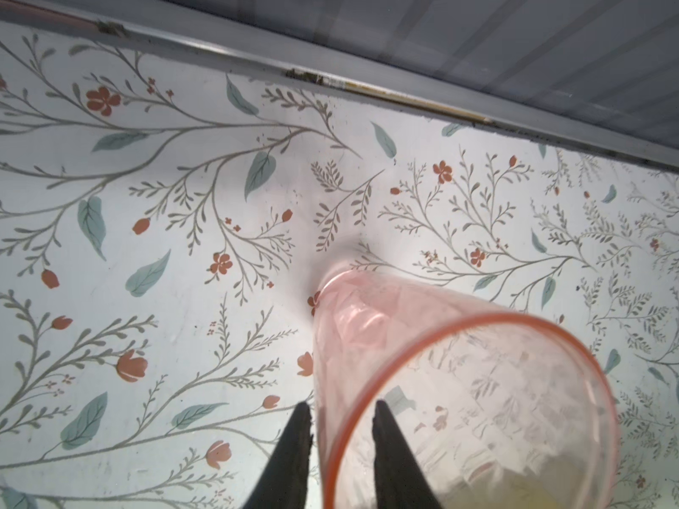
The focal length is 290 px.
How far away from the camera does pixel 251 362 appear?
0.19 metres

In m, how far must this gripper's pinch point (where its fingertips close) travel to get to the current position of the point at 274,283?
0.12

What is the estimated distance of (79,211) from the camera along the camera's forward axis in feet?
0.53

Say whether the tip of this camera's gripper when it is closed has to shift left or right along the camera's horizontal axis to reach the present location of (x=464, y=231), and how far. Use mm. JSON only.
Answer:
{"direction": "right", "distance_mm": 108}

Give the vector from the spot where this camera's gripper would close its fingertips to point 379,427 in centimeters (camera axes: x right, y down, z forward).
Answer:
(1.2, -0.5, -1.3)

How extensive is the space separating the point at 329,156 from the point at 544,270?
9.07 inches

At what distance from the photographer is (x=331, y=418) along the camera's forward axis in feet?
0.30

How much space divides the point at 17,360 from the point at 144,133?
134mm

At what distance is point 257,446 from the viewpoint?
190 millimetres

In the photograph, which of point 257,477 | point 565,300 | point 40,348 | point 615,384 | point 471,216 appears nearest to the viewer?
point 40,348

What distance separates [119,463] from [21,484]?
44mm

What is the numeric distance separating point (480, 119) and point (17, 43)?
1.088 ft

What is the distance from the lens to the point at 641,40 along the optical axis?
21.6 centimetres

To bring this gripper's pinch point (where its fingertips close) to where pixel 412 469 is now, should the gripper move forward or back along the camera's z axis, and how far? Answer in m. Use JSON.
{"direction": "back", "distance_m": 0.028}

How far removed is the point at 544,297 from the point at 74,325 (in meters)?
0.36

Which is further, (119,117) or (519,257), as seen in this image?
(519,257)

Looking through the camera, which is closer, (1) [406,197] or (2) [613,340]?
(1) [406,197]

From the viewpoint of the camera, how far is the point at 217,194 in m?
0.19

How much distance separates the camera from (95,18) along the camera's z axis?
0.561 ft

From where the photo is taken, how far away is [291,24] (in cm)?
21.5

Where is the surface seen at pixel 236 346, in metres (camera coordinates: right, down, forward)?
(-0.068, 0.056, 0.187)

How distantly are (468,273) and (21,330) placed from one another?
29.9cm

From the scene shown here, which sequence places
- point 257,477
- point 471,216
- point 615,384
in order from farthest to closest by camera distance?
point 615,384 → point 471,216 → point 257,477

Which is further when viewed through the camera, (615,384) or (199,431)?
(615,384)

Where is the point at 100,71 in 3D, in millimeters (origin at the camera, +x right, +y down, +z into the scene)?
(-140, -100, 167)

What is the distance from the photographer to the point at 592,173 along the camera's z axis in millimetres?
301

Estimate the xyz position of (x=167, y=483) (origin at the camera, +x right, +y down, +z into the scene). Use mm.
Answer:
(-104, 130, 173)
